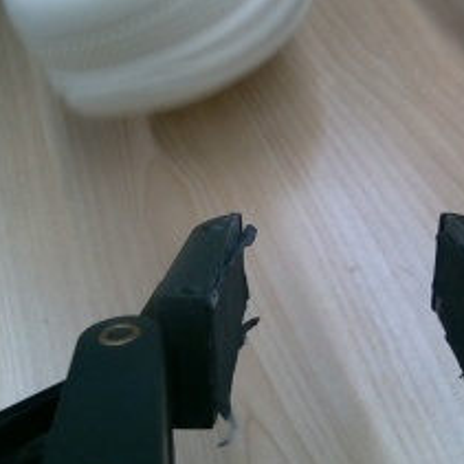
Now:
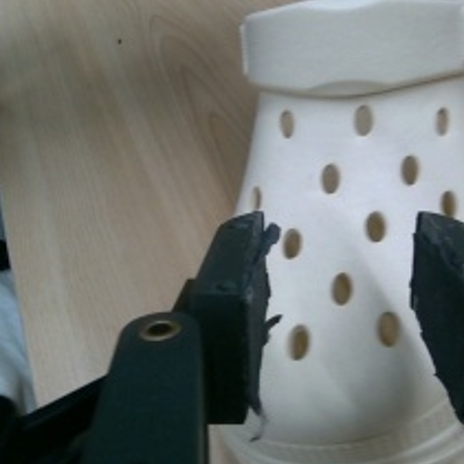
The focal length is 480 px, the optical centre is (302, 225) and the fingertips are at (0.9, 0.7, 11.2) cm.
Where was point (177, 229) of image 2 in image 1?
[63, 203]
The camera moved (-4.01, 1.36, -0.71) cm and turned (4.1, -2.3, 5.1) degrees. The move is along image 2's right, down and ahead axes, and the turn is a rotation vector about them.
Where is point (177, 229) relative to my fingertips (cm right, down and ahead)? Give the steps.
In image 1: (63, 203)
Lens distortion: small
Without the rotation = (63, 203) rotated by (-4.1, 2.3, -5.1) degrees = (87, 258)
Disparity in x = 87 − 177 = -90 px
Pixels from centre = 87 − 302 = -215 px
Depth = (focal length × move right − pixels from centre × move ahead) / disparity = (480 × (-4.01) − (-215) × (-0.71)) / (-90) = (-1924.8 − 152.65) / (-90) = -2077.45 / (-90) = 23.1 cm
Right of the camera = (x − centre x) × depth / focal length = (177 − 302) × 23.1 / 480 = -6.0 cm
Down from the camera = (y − centre y) × depth / focal length = (229 − 225) × 23.1 / 480 = 0.2 cm
From the fingertips = (right, down, depth) − fingertips = (-6.0, 0.2, 23.1) − (0.9, 0.7, 11.2) = (-6.9, -0.5, 11.9) cm
Between the fingers? no
